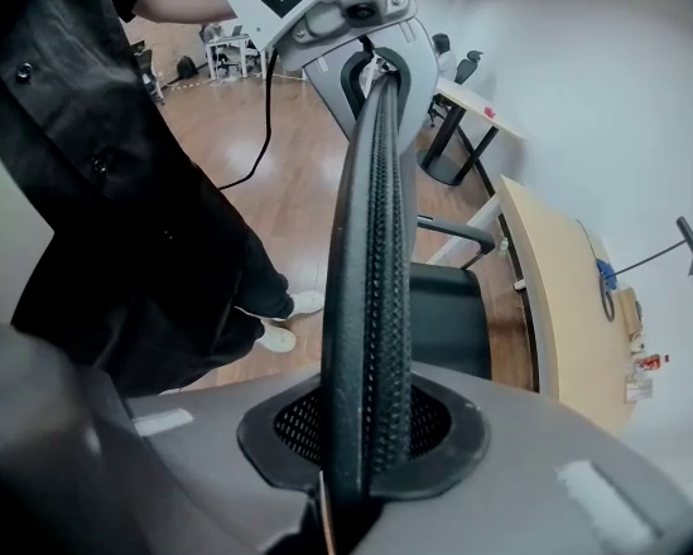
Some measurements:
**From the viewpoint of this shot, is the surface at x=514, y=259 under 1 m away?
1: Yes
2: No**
2

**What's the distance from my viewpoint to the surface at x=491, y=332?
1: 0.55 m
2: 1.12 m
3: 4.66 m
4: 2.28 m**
2

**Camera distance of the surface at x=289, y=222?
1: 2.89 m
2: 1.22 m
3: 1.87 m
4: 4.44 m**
2

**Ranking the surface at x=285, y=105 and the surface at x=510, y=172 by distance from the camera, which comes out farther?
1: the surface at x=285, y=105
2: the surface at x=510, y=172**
1

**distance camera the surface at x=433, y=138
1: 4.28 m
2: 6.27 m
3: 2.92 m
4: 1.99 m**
4

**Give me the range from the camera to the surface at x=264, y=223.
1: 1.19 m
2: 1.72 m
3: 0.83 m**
1

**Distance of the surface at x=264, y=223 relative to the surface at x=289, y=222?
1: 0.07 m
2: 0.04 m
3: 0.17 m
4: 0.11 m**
3

